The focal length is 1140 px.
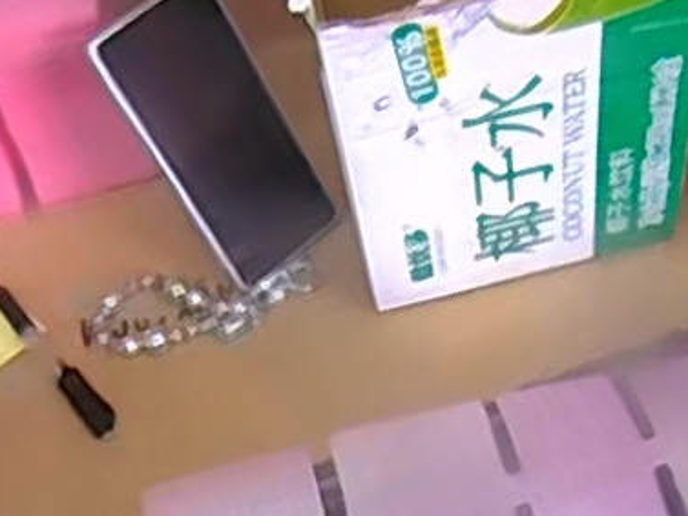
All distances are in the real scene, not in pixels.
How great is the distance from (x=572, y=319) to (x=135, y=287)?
9.91 inches

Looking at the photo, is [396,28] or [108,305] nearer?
[396,28]

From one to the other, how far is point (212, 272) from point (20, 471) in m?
0.15

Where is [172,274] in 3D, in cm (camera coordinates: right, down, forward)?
(-9.9, 1.0, 67.9)

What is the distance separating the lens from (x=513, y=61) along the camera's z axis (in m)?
0.52

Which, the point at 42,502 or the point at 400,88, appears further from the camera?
the point at 42,502

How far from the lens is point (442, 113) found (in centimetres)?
53.7

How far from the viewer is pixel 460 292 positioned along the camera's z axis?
640 millimetres

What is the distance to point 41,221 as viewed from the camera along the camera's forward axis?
72.1 centimetres

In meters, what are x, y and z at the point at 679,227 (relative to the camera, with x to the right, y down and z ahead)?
(0.194, -0.018, 0.642)

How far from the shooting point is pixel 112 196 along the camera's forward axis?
0.72 meters

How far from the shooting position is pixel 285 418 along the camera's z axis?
0.62 meters

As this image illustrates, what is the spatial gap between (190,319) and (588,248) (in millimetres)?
228

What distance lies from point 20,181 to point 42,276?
0.204 ft

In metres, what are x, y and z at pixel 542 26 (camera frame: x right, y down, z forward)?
(0.089, -0.104, 0.504)

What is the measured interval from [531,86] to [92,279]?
29.5 centimetres

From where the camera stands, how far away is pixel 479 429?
0.51 metres

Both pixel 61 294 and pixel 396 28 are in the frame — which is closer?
pixel 396 28

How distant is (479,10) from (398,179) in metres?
0.10

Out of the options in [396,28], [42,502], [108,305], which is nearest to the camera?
[396,28]

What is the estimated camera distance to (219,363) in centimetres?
63.7

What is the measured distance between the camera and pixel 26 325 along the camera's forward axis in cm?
67.1

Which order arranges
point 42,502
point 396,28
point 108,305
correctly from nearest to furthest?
point 396,28 < point 42,502 < point 108,305
